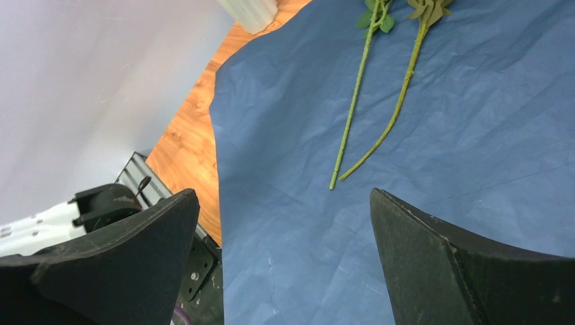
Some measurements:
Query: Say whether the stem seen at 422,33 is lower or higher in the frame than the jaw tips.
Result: Higher.
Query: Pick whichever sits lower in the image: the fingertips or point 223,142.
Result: The fingertips.
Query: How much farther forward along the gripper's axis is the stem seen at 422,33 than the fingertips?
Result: Around 25.9 cm.
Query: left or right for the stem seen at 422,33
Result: Right.
